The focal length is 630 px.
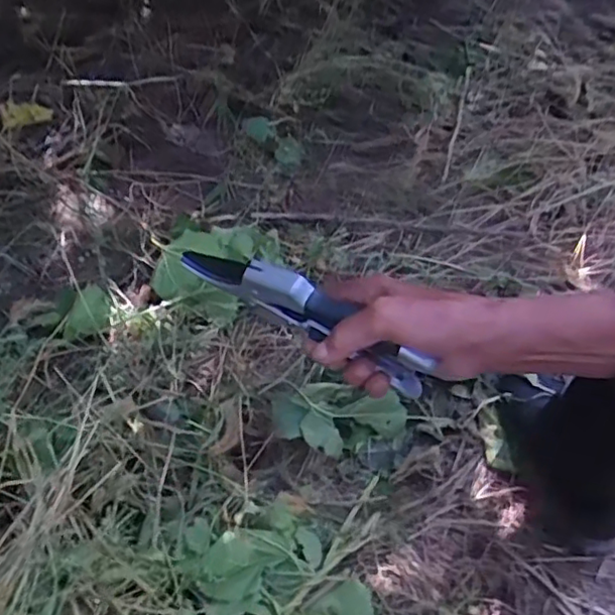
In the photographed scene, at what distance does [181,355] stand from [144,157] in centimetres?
45.6

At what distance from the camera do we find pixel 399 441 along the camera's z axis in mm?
855

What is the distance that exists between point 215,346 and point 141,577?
386 mm

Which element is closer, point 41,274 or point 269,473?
point 269,473

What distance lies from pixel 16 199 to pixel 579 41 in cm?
115.9

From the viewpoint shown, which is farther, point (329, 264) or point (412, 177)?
point (412, 177)

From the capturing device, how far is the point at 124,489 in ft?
2.387

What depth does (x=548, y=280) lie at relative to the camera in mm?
1013

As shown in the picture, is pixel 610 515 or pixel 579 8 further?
pixel 579 8

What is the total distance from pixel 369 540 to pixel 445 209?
0.612m

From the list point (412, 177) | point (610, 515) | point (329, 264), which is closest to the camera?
point (610, 515)

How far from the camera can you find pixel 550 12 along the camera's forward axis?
1464 millimetres

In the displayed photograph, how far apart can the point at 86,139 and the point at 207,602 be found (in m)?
0.721

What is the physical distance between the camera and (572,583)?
753mm

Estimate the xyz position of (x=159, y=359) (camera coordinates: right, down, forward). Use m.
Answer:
(-0.199, 0.070, 0.854)

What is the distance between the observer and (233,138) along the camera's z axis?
3.659 feet

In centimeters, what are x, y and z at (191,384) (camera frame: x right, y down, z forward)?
(-15.8, 10.5, 85.8)

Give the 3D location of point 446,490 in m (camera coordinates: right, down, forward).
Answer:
(0.178, 0.234, 0.803)

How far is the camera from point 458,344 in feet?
1.242

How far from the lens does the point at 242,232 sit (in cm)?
103.7

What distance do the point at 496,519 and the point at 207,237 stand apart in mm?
614

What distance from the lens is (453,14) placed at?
1.707 meters

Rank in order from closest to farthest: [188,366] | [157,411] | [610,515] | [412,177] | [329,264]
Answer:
[610,515], [157,411], [188,366], [329,264], [412,177]
